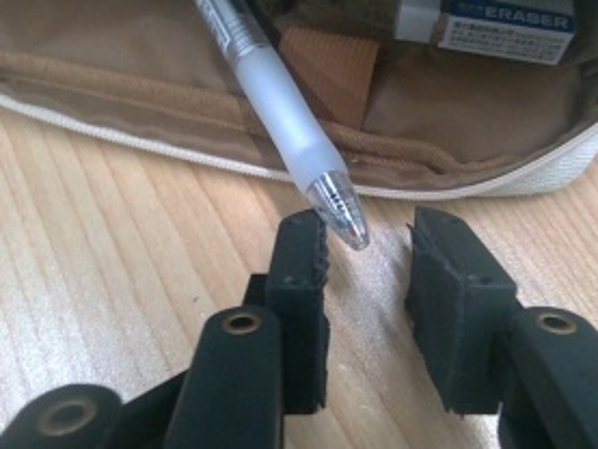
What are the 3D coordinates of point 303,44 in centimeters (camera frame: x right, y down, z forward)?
(0.1, -4.5, 11.7)

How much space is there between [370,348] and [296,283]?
1.72 inches

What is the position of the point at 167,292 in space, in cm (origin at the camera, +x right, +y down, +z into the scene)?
(-3.2, 1.7, 11.8)

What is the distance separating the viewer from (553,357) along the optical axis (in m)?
0.059

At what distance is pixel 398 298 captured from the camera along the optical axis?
110 mm

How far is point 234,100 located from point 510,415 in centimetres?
9.7

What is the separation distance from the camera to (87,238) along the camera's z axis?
12.5cm

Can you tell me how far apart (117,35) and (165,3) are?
0.056ft

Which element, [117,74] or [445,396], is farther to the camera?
[117,74]

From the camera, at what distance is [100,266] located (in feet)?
0.401

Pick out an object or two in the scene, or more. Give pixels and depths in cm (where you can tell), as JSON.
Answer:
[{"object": "white eraser", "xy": [491, 14], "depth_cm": 10.7}, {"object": "clear pen", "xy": [268, 80]}]

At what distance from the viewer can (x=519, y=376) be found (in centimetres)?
6.5

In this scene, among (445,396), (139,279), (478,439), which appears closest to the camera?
(445,396)

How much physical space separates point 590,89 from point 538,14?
0.023 m

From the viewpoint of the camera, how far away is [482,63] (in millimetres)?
118

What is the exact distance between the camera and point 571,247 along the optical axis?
0.110 meters

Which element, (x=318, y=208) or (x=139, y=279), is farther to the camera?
(x=139, y=279)

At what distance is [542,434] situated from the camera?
0.061 metres
